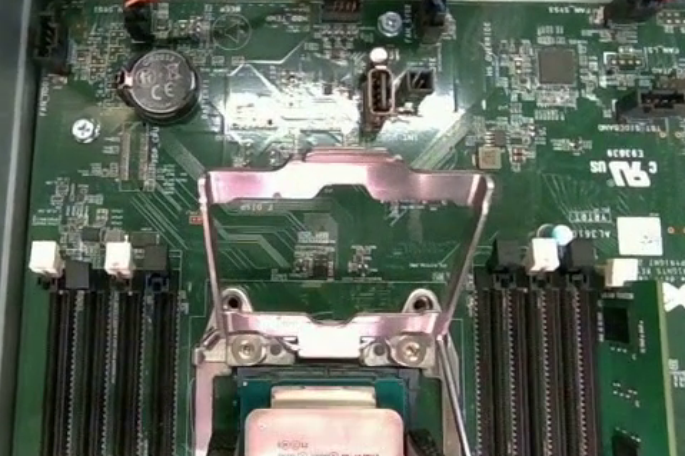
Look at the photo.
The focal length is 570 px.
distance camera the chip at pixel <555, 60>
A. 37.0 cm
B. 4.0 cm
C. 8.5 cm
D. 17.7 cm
D
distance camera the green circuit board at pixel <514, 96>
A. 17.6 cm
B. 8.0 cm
A
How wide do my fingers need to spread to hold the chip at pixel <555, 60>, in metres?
0.012 m.
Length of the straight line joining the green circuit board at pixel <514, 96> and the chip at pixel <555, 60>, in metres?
0.018 m.
